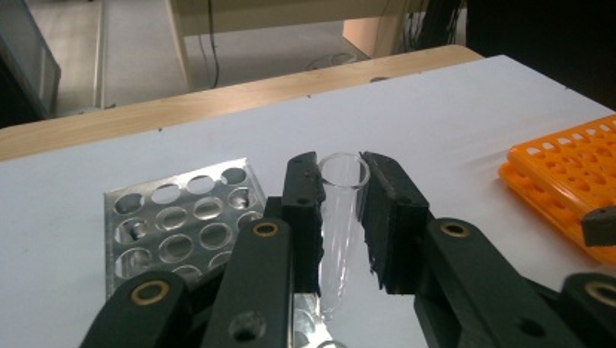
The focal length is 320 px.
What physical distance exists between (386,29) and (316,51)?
1.590ft

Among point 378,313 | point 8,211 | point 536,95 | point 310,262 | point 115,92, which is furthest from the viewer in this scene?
point 115,92

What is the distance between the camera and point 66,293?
0.792ft

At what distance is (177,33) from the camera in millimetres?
1399

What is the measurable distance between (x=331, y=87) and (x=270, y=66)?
57.40 inches

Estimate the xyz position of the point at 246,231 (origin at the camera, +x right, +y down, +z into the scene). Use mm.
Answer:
(-14, 13, 73)

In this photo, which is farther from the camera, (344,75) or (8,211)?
(344,75)

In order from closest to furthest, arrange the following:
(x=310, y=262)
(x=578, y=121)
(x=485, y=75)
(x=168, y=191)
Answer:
(x=310, y=262) → (x=168, y=191) → (x=578, y=121) → (x=485, y=75)

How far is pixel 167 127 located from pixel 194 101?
87 millimetres

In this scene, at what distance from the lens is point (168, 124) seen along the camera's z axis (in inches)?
16.66

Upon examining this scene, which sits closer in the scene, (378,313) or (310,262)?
(310,262)

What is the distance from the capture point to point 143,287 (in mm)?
60

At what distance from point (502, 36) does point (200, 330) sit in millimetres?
1477

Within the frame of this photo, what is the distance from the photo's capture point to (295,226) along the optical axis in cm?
8.2

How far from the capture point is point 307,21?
4.979ft

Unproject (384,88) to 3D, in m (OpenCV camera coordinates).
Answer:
(0.113, -0.127, 0.480)

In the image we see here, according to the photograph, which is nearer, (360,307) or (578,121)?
(360,307)

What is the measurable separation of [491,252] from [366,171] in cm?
4.3

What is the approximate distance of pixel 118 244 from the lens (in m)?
0.192

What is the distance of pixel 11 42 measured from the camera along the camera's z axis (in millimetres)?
1191

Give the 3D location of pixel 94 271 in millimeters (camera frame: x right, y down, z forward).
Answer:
(-171, 78, 255)

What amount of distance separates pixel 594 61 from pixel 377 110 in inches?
35.46

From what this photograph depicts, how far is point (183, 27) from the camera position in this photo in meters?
1.379
